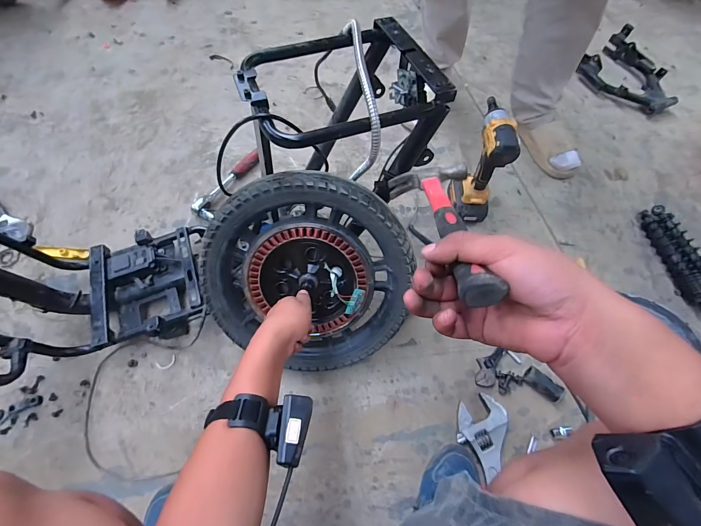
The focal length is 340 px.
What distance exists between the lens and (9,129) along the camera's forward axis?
93.4cm

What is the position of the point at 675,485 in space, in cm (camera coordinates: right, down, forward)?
(17.2, 11.7, 18.0)

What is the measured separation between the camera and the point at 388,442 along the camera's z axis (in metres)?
0.65

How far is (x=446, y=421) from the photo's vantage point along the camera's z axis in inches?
26.41

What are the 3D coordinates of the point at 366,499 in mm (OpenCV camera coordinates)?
(28, 419, 604)

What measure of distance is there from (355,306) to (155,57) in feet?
3.63

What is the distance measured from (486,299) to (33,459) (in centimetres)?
80.5

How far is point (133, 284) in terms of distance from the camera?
71.5 cm

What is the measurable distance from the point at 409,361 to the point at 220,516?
491 mm

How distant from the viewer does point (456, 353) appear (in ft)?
2.41

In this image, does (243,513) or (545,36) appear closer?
(243,513)

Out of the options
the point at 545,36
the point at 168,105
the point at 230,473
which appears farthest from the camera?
the point at 168,105

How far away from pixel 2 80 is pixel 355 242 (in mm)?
1292

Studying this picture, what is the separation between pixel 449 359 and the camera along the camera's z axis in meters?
0.73

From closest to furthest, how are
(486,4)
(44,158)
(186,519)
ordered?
(186,519)
(44,158)
(486,4)

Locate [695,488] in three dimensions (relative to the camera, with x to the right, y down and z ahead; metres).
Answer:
(0.186, 0.122, 0.184)

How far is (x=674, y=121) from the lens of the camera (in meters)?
1.04

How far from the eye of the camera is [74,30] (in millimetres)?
1143

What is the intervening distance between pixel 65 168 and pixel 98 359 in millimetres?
549

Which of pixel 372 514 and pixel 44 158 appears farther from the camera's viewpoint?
pixel 44 158

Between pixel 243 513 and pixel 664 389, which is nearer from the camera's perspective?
pixel 664 389

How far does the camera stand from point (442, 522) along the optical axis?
0.34 m

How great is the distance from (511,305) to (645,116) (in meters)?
1.23
